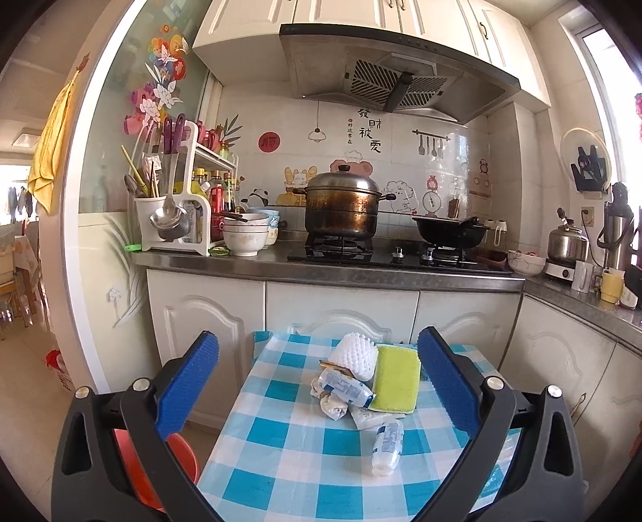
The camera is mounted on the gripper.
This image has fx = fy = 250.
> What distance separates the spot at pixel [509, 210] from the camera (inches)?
~36.0 inches
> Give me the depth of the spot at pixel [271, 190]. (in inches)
~43.9 inches
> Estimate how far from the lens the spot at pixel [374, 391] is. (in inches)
~14.8 inches
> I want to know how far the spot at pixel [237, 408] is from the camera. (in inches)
~14.1 inches
